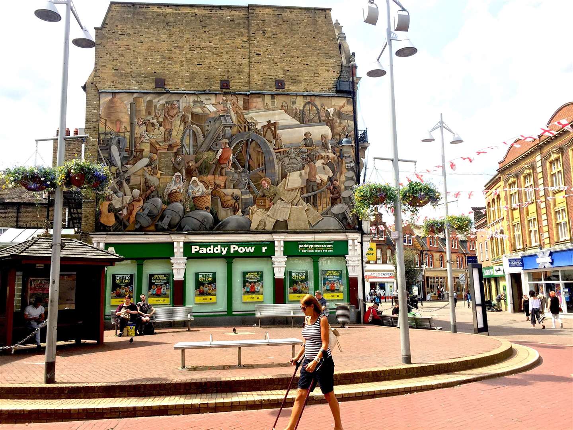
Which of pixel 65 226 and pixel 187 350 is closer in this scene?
pixel 187 350

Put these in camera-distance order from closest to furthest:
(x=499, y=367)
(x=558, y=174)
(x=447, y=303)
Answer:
(x=499, y=367)
(x=558, y=174)
(x=447, y=303)

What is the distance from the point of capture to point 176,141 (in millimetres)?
23281

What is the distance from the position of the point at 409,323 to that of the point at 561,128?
15980 mm

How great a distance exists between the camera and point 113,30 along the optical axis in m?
24.3

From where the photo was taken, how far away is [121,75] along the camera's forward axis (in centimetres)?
2402

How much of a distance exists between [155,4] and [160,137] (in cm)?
785

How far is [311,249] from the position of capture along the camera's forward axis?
23.2 meters

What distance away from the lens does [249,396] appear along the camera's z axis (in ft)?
25.1

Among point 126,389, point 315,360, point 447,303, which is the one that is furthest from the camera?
point 447,303

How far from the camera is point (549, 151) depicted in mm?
28438

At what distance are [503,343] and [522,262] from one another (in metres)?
22.6

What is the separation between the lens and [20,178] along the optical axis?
934 cm

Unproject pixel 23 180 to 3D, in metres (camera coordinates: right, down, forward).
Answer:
(-5.43, -0.71, 9.35)

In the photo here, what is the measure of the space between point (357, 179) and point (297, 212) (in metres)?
3.89

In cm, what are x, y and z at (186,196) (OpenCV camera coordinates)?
(-507, -94, 2292)

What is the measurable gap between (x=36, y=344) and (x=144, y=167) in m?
11.3

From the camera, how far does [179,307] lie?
19.7 metres

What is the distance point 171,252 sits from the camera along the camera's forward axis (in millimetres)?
22438

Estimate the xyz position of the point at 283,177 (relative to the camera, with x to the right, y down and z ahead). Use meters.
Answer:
(-0.18, -1.94, 23.62)

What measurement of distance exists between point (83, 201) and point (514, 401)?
21549mm

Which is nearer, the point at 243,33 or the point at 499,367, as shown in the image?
the point at 499,367
